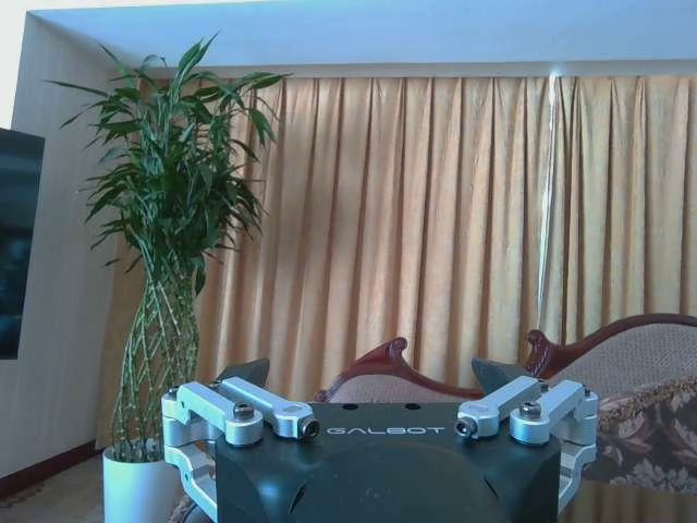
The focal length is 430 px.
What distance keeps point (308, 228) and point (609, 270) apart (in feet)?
5.460

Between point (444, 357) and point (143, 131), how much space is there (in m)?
1.825

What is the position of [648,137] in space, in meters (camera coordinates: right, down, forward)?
(1.615, -0.701, 2.301)

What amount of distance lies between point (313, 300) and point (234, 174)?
0.888m

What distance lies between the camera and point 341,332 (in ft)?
8.014

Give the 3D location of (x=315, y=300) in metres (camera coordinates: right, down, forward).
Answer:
(-0.203, 0.191, 2.487)

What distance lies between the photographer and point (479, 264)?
2.335 meters

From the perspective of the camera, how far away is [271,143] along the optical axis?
8.480 ft

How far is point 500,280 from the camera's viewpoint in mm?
2305

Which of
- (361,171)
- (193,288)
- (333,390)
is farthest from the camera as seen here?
(361,171)

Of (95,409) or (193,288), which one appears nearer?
(193,288)

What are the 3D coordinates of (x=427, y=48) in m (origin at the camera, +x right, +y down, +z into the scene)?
(0.381, -1.080, 2.105)

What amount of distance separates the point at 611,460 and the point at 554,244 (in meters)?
1.200

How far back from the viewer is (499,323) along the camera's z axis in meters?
2.283

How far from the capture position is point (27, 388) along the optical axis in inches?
83.84

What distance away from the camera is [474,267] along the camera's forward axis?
2338mm

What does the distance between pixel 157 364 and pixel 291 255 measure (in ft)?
3.196

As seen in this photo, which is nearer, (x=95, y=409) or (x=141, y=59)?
(x=141, y=59)

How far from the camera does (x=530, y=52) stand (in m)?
2.080

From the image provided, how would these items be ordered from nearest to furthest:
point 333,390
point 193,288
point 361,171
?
point 333,390 < point 193,288 < point 361,171

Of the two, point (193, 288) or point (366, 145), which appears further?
point (366, 145)

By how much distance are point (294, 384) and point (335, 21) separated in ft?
6.184

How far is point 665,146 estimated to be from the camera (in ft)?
7.492
